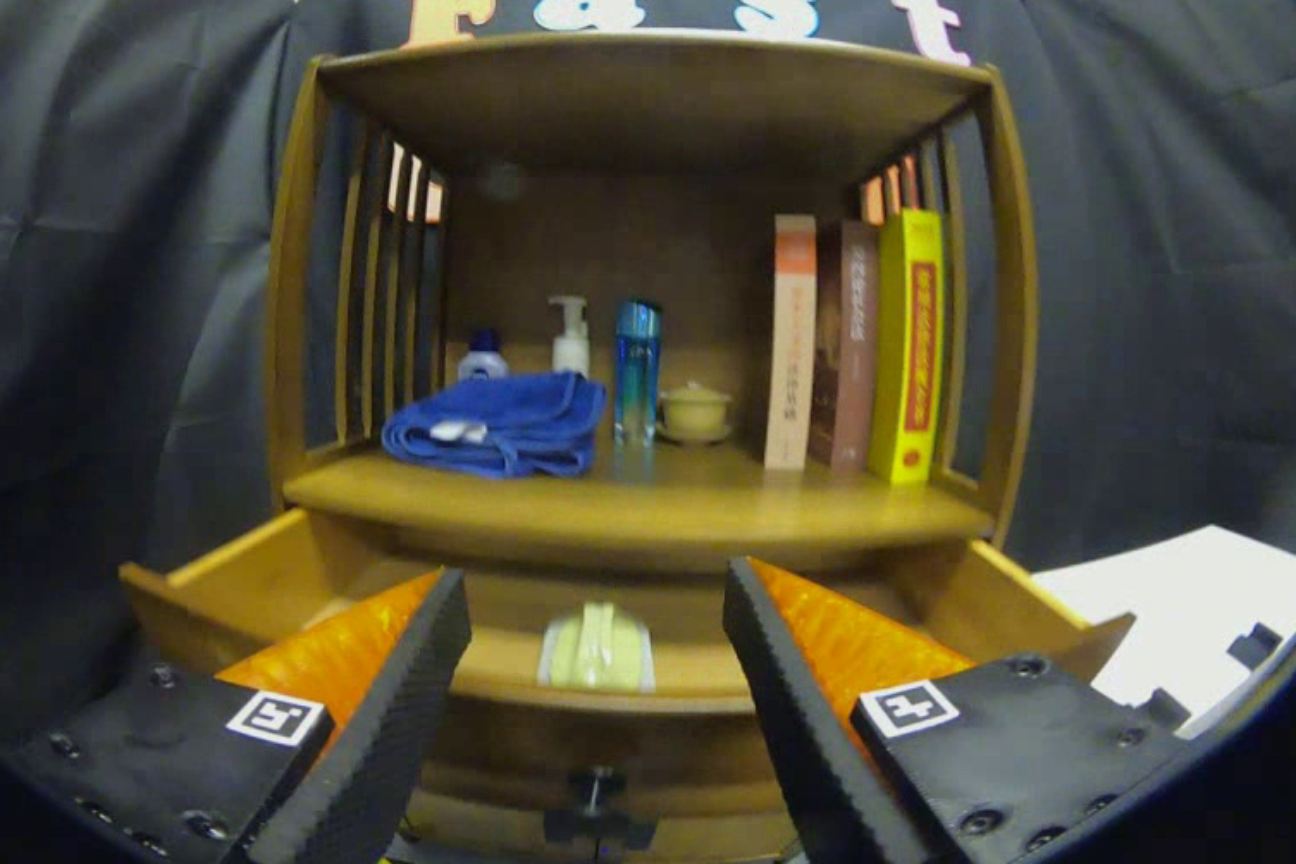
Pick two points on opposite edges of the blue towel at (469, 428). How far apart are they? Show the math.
Actual span ≈ 20.1 cm
Endpoints: (382, 433), (597, 421)
Apparent span = √((597 - 382)² + (433 - 421)²) = 215 px
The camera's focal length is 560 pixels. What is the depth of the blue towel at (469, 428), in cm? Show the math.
Depth = focal length · actual span / apparent span = 560 · 20.1 / 215 = 52.4 cm
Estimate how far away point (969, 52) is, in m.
1.013
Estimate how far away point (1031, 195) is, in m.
0.946
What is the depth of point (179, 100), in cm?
82.8
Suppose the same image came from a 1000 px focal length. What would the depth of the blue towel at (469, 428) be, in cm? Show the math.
Depth = focal length · actual span / apparent span = 1000 · 20.1 / 215 = 93.5 cm
